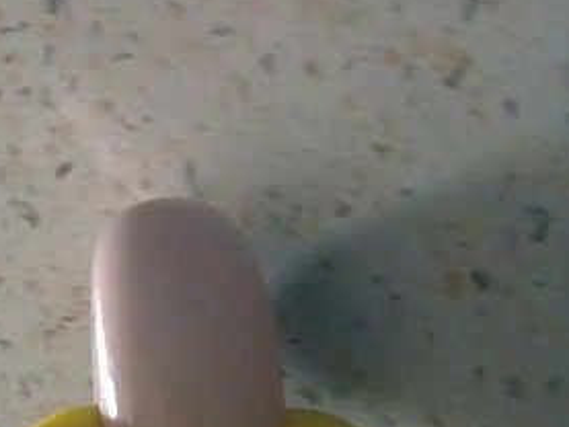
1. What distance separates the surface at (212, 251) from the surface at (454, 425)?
Roughly 49 millimetres.
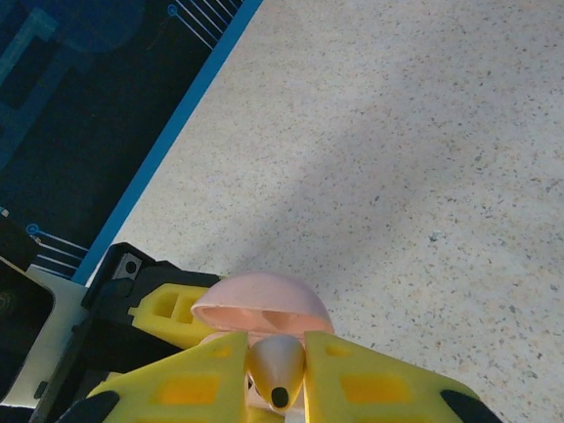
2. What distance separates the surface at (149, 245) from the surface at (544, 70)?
Roughly 480 millimetres.
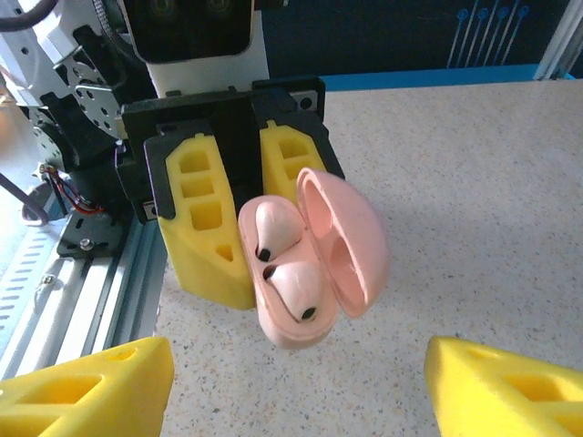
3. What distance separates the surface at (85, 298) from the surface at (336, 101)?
Roughly 472 millimetres.
